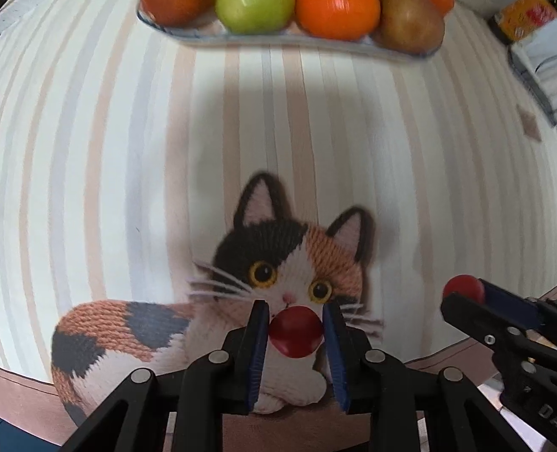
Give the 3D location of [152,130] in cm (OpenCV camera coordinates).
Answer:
(-8.5, -6.5, 15.3)

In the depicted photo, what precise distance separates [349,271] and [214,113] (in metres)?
0.139

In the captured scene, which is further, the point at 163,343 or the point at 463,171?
the point at 463,171

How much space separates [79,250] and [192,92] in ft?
0.440

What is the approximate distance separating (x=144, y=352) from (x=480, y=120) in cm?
37.0

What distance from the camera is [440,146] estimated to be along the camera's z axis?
186mm

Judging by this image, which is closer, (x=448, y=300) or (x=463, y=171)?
(x=448, y=300)

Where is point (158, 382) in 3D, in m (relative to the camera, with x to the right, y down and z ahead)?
(-0.041, 0.051, 0.068)

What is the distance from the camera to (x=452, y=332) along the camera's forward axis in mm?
179

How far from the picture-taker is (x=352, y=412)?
0.208ft

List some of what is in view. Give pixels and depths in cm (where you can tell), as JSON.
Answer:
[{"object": "calico cat design", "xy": [288, 273], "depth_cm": 16.1}, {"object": "yellow label", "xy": [530, 13]}]

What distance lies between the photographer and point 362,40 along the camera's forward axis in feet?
0.505

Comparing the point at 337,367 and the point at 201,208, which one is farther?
the point at 201,208

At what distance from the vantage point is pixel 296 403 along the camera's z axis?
6.11 inches

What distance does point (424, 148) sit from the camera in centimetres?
18.3

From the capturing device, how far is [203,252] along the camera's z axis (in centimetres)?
15.4

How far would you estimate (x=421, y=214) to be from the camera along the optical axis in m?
0.179

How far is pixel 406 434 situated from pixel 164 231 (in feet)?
0.512
